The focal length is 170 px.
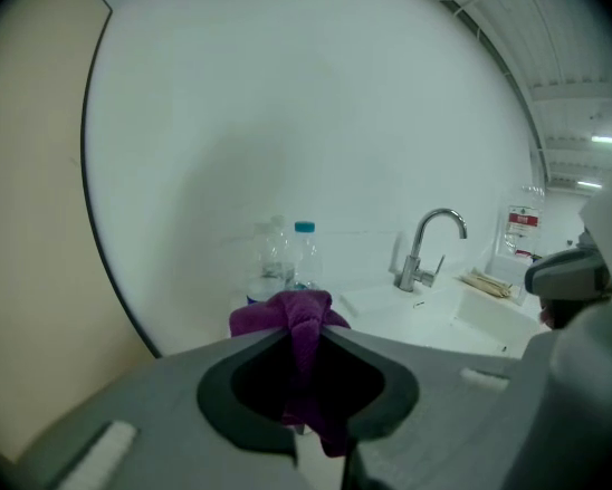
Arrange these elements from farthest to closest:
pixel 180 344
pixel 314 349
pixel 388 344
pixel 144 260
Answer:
pixel 180 344 → pixel 144 260 → pixel 314 349 → pixel 388 344

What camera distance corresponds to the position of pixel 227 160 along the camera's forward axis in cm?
31.9

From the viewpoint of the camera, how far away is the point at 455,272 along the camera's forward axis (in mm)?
626

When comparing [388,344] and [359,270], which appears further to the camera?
[359,270]

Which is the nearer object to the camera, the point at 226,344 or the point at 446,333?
the point at 226,344

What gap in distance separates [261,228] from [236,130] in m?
0.252

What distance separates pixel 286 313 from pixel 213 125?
40.1cm

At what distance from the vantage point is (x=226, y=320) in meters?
0.400

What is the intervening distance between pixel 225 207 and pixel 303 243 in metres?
0.209

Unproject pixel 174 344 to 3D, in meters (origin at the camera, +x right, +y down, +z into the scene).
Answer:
(-0.379, 0.293, 0.372)

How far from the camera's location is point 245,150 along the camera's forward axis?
0.324 metres

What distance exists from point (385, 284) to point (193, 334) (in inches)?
23.44

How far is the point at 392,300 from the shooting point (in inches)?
17.22

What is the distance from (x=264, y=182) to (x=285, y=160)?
0.233ft

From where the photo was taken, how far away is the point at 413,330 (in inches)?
17.12

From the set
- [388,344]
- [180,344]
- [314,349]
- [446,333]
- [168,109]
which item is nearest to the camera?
[388,344]

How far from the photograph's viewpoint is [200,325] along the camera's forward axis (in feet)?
1.265

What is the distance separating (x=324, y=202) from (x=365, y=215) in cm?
13.0

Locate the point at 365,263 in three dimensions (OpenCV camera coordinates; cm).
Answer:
(17.9, 5.7, 48.9)

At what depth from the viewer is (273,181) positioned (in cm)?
36.0

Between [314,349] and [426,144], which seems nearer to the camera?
[314,349]

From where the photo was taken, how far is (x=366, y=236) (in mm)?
469

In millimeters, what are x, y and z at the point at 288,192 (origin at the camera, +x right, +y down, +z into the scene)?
(-40, -122, 377)
